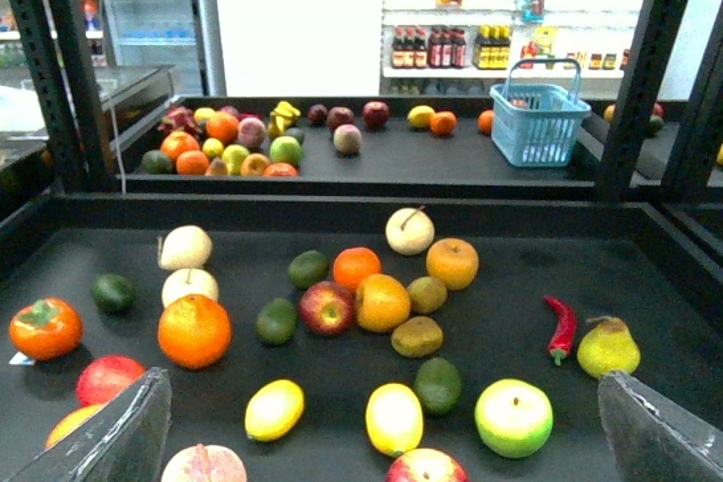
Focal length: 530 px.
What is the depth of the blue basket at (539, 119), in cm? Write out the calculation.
Real span ≈ 24.8 cm
Edges: (494, 112), (589, 112)
Span in the image = 589 - 494 = 95 px
Depth = focal length · real span / span in the image = 530 · 24.8 / 95 = 138.4 cm
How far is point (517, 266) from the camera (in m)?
0.953
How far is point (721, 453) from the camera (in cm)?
7.4
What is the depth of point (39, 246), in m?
1.004
